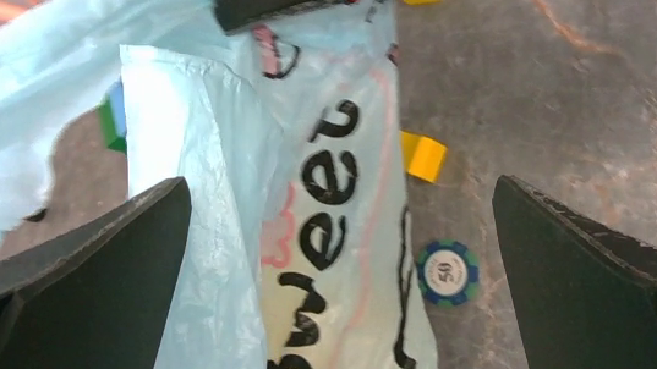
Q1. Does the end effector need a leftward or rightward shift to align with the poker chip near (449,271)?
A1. Right.

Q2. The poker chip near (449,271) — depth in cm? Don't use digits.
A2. Thirty-two centimetres.

